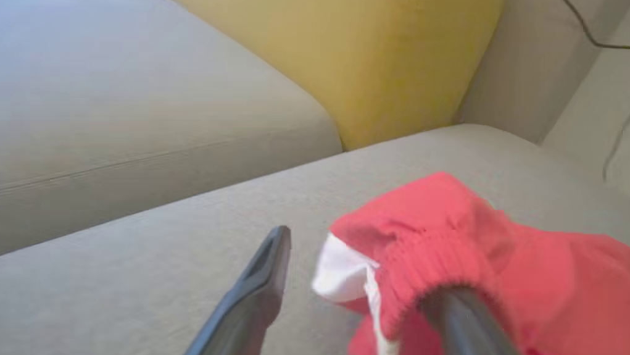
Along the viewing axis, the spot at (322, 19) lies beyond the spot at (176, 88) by 0.13 m.
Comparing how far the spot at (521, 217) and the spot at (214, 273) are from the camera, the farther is the spot at (521, 217).
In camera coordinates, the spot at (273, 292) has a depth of 0.08 m.
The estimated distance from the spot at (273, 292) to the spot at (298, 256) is 0.15 m.
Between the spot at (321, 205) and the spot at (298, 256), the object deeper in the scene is the spot at (321, 205).
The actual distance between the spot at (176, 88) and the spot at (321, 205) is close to 0.33 m.
